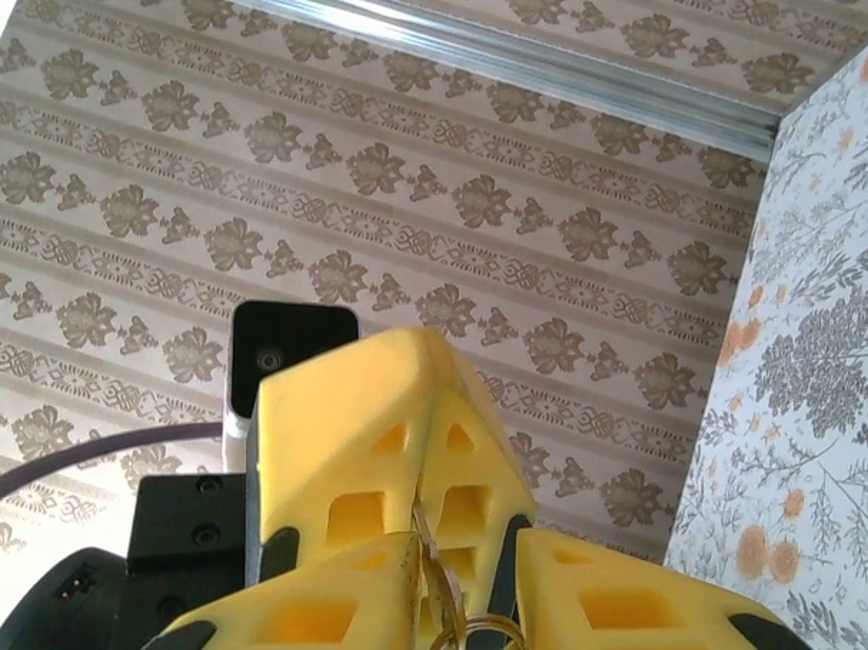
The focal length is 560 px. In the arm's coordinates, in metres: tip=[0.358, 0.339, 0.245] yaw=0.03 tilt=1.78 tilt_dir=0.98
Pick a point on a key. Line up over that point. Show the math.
Key: pixel (434, 565)
Where the gripper would land: (468, 555)
Error right in the image ≈ -0.004 m
Error up in the image ≈ 0.004 m
Image right, in the arm's axes = (cos(yaw), sin(yaw)) = (cos(0.03), sin(0.03)) = (1.000, 0.030)
Image up, in the arm's axes = (-sin(yaw), cos(yaw)) = (-0.030, 1.000)
Move = error right × image right + error up × image up = -0.004 × (1.000, 0.030) + 0.004 × (-0.030, 1.000) = (-0.004, 0.004) m
New position = tip + move = (0.358, 0.339) + (-0.004, 0.004) = (0.354, 0.343) m
Distance to move = √((-0.004)² + 0.004²) = 0.006 m
Lined up to begin with (within 0.02 m)? 0.006 < 0.02, so yes
